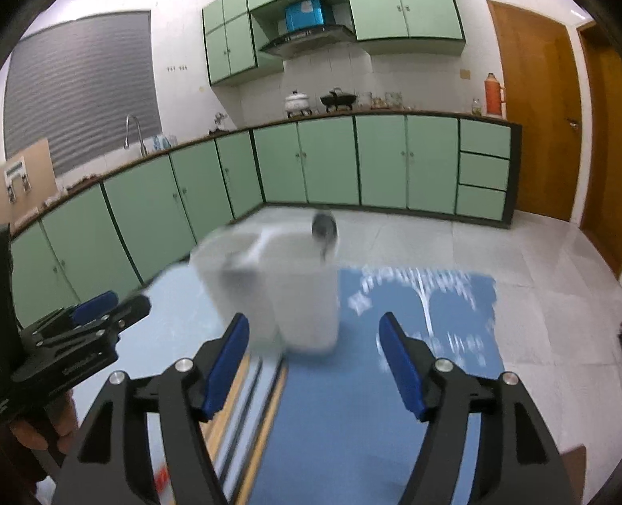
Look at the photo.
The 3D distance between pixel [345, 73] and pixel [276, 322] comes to 232 cm.
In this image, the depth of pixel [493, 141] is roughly 115 cm.
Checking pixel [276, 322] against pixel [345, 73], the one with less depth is pixel [276, 322].
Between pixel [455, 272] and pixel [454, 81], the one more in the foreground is pixel [455, 272].
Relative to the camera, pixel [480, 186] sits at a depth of 135 cm.
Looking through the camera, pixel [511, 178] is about 119 cm away.
